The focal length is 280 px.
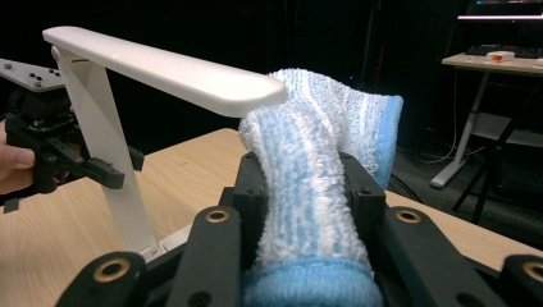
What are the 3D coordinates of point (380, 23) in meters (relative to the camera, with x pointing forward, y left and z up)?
(1.979, -0.786, 0.928)

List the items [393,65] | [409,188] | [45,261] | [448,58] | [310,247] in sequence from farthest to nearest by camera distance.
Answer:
[393,65]
[409,188]
[448,58]
[45,261]
[310,247]

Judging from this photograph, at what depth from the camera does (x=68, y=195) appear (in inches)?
21.78

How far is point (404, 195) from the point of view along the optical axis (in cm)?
163.0

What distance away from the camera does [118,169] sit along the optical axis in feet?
1.032

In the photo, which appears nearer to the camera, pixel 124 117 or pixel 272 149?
pixel 272 149

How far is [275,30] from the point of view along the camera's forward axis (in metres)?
1.652

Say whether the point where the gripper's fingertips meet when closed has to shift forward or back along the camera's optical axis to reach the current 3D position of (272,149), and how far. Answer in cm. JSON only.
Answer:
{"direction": "back", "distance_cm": 2.7}

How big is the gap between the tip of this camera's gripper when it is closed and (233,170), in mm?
532

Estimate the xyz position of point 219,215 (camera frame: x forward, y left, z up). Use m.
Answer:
(0.071, 0.013, -0.016)

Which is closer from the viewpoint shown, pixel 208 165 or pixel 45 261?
pixel 45 261

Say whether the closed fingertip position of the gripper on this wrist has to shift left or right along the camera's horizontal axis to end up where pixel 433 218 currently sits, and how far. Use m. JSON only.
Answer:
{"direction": "right", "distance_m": 0.279}

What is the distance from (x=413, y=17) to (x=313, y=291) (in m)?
2.063

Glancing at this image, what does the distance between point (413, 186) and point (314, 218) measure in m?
1.841

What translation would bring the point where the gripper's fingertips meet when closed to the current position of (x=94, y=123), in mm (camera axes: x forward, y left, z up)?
(174, 192, 37)

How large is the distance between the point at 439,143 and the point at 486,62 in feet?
3.160

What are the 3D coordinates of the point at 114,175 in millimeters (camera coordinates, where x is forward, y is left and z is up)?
(291, 164, -24)

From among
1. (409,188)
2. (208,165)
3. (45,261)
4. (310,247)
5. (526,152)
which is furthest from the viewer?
(409,188)

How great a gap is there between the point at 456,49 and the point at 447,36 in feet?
0.497

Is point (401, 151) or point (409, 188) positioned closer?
point (409, 188)

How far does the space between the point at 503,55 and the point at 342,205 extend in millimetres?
1700

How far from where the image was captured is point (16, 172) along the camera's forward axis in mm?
320

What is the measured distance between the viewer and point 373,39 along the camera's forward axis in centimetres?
204.7

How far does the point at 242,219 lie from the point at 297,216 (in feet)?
0.049

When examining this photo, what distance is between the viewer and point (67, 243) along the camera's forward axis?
438mm

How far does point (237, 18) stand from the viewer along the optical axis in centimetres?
157.9

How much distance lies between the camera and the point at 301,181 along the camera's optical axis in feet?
0.250
